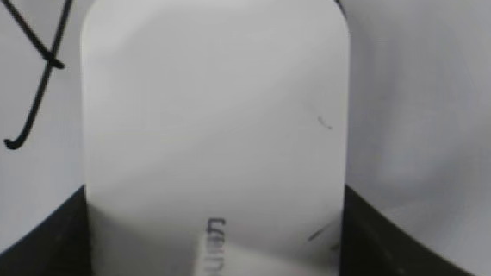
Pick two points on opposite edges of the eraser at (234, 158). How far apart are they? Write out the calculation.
True size ≈ 6.0 cm
Edges: (84, 158), (345, 158)
Size in pixels = 345 - 84 = 261 px
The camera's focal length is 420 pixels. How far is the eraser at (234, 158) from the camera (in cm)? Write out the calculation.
Depth = focal length · true size / size in pixels = 420 · 6.0 / 261 = 9.7 cm
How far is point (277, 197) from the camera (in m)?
0.097
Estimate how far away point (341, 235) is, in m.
0.099
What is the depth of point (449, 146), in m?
0.131
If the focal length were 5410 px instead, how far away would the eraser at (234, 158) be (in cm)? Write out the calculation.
Depth = focal length · true size / size in pixels = 5410 · 6.0 / 261 = 124.4 cm
